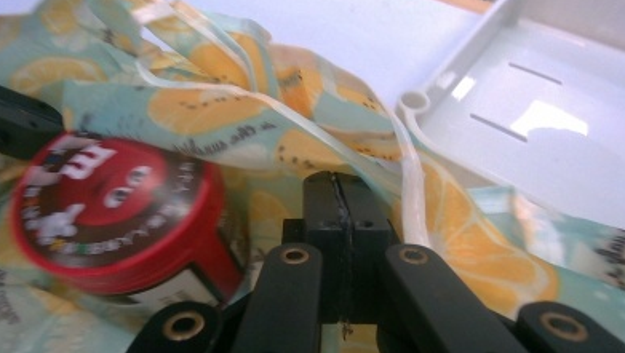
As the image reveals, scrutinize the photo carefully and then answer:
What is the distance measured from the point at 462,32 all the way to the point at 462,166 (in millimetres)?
176

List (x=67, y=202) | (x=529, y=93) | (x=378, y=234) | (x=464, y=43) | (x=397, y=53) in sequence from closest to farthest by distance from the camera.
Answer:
(x=378, y=234) < (x=67, y=202) < (x=464, y=43) < (x=529, y=93) < (x=397, y=53)

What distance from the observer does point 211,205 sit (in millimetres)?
112

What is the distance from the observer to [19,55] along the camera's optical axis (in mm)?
164

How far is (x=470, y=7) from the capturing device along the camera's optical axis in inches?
11.96

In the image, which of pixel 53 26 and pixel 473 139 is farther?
pixel 473 139

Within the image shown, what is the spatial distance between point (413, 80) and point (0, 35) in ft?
0.786

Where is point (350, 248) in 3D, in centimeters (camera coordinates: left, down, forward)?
(-0.9, 1.6, 8.0)

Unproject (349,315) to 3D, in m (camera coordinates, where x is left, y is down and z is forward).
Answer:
(-0.008, 0.032, 0.080)

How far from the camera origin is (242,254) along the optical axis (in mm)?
131

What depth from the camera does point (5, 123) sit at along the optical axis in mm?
131

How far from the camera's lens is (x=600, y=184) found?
0.645ft

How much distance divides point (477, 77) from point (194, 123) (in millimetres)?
205

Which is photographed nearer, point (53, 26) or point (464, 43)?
point (53, 26)

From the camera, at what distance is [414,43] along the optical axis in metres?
0.272

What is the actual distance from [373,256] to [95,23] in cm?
17.2

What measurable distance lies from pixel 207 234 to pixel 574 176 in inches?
7.99

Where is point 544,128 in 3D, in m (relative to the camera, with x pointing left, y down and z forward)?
(-0.143, -0.030, 0.218)

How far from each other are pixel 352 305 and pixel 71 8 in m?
0.191

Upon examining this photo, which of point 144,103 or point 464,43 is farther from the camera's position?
point 464,43

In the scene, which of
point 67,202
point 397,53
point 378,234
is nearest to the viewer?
point 378,234

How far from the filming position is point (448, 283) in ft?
0.209

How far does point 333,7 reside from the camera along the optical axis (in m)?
0.300
